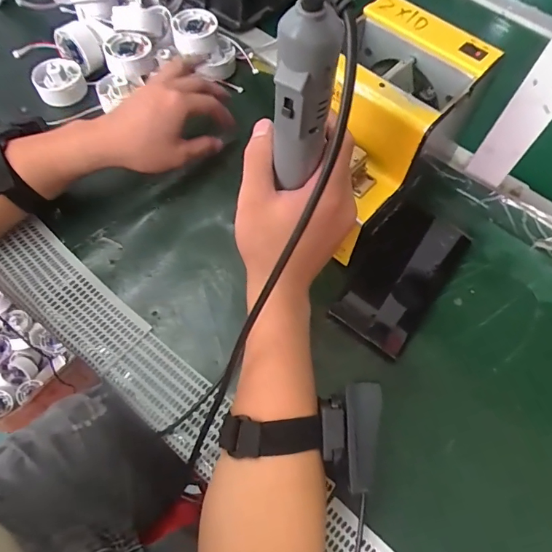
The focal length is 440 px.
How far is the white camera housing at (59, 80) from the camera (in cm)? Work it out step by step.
Edges: (32, 82), (87, 82)
True size ≈ 6.7 cm
Apparent size = 87 − 32 = 55 px
Depth = focal length × true size ÷ apparent size = 440 × 6.7 ÷ 55 = 53.6 cm
